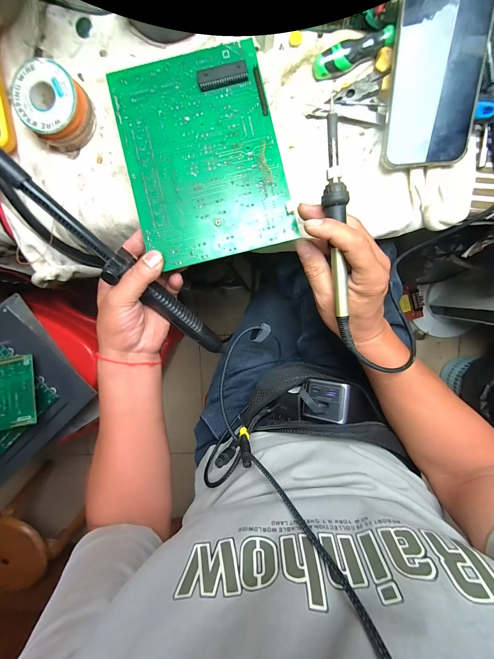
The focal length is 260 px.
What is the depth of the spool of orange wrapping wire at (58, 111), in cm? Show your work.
Opposite edges: (17, 70), (88, 142)
Physical size: about 11.0 cm
Size in pixels = sqrt((88 - 17)^2 + (142 - 70)^2) = 101 px
Depth = focal length * physical size / size in pixels = 260 * 11.0 / 101 = 28.3 cm
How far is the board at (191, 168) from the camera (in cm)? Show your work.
Opposite edges: (178, 56), (227, 257)
Physical size: about 21.5 cm
Size in pixels = sqrt((227 - 178)^2 + (257 - 56)^2) = 207 px
Depth = focal length * physical size / size in pixels = 260 * 21.5 / 207 = 27.0 cm
